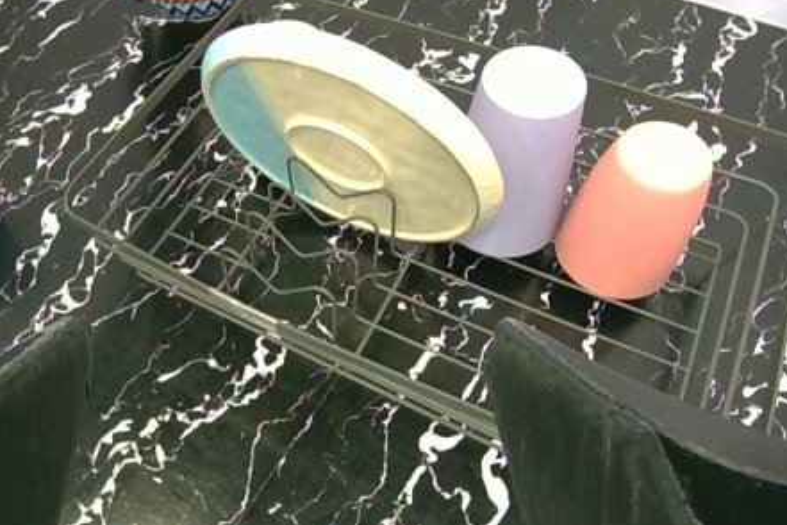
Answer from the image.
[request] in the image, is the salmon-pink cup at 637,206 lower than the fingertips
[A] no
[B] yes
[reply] A
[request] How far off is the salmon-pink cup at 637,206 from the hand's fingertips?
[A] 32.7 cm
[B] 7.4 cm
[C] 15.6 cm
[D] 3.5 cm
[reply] A
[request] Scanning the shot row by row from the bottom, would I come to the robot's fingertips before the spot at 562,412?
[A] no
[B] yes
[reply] A
